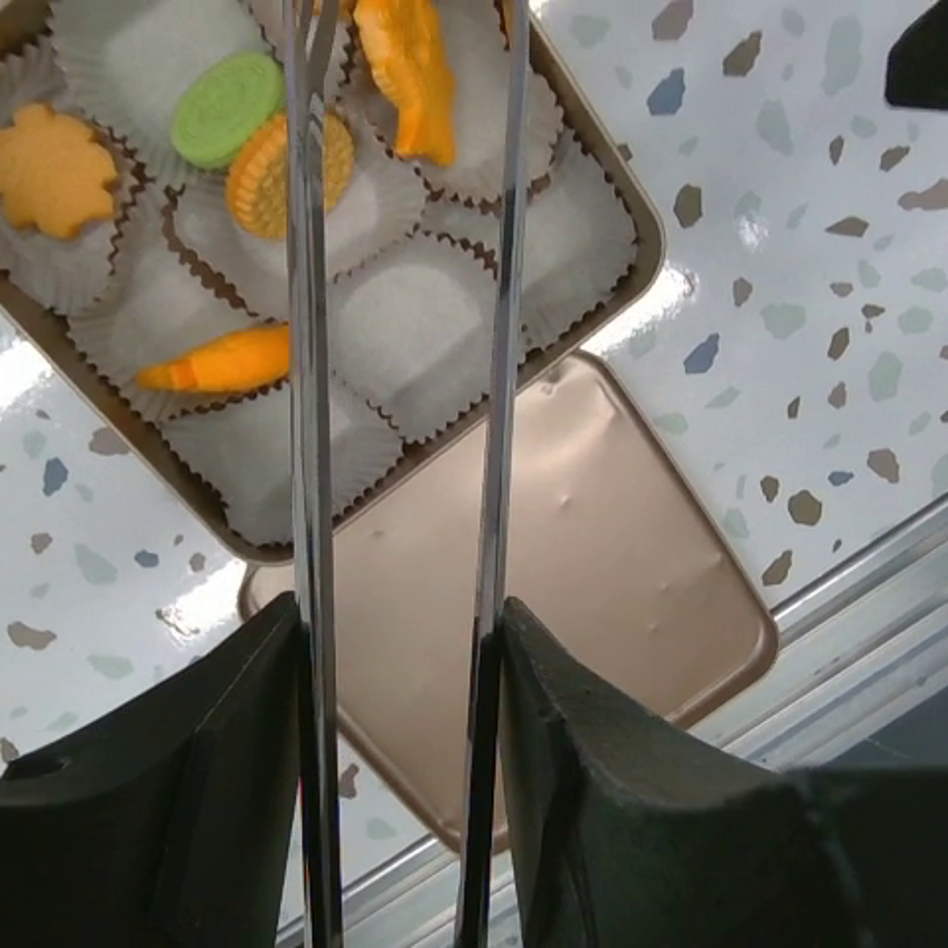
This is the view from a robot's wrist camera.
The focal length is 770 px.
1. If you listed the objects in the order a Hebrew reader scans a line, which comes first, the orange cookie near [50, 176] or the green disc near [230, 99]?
The green disc.
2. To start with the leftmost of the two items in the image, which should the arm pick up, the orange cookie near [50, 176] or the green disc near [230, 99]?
The orange cookie.
